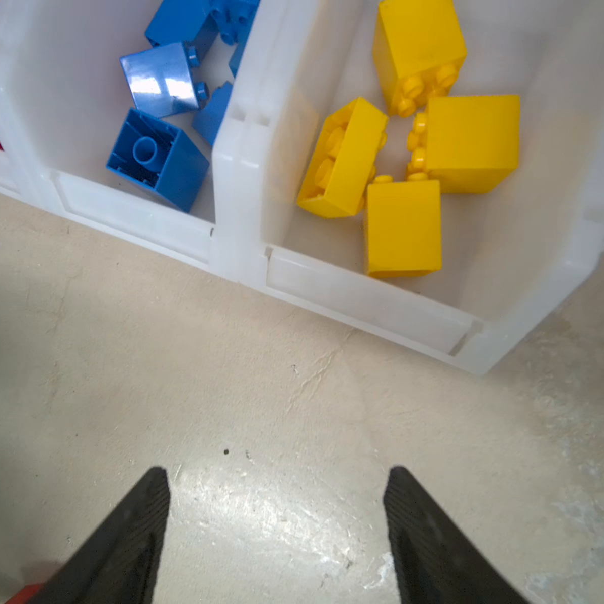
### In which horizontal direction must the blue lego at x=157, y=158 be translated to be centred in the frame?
right

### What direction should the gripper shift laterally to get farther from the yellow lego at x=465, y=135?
left

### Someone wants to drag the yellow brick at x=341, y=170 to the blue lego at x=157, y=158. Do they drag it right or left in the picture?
left

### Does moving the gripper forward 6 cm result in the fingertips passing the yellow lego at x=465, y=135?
no

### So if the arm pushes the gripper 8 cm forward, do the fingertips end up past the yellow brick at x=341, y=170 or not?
no

